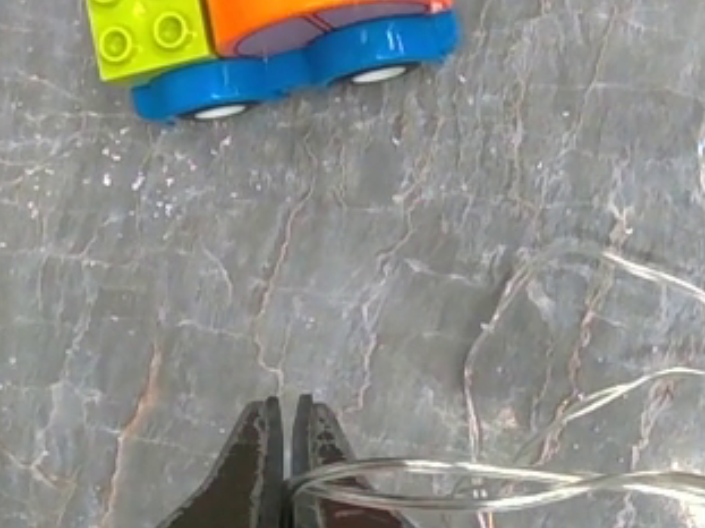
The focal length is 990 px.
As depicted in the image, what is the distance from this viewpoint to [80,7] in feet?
1.01

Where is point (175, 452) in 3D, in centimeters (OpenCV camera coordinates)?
(-5.7, 6.0, 30.9)

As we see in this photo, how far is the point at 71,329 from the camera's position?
31.5 cm

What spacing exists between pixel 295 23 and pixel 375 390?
0.11 metres

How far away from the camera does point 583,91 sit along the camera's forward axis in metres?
0.28

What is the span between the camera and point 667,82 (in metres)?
0.27

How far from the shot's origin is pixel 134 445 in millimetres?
312

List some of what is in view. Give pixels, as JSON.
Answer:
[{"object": "clear light string", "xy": [685, 488]}]

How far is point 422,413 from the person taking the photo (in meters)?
0.29

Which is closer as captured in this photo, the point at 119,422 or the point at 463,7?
the point at 463,7

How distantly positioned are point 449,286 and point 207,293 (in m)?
0.07

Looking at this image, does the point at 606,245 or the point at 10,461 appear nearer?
the point at 606,245

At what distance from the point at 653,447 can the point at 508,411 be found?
41mm

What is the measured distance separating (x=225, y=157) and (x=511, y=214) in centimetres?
8.7

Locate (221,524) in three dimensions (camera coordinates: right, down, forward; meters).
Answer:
(-0.013, 0.026, 0.095)

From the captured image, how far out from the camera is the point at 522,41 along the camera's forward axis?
27.9 centimetres

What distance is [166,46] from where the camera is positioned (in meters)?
0.26

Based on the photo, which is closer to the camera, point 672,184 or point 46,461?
point 672,184
